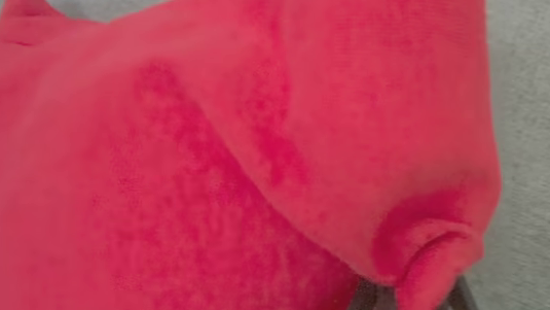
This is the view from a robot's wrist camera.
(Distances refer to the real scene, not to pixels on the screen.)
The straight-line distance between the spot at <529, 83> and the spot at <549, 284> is 2.9 inches.
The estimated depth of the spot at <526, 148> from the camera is 6.6 inches.
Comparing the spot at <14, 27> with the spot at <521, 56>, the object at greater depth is the spot at <14, 27>.
